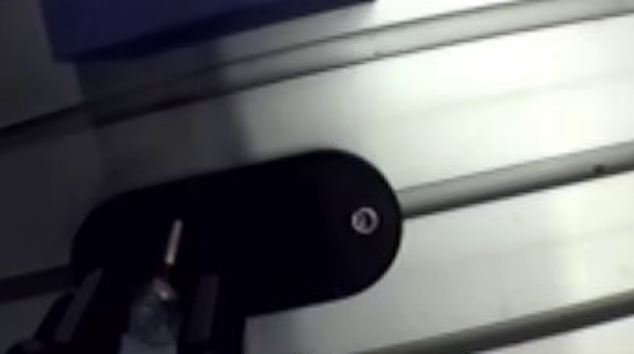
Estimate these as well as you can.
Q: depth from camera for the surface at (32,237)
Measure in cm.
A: 22.1 cm.
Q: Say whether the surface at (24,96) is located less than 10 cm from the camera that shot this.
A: No.
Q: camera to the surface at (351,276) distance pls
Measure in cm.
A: 20.9 cm.
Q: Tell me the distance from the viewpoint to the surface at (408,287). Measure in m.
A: 0.221 m.
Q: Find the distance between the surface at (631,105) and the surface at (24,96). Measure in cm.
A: 19.5 cm.
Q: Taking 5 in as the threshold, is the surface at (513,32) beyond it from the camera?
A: Yes.
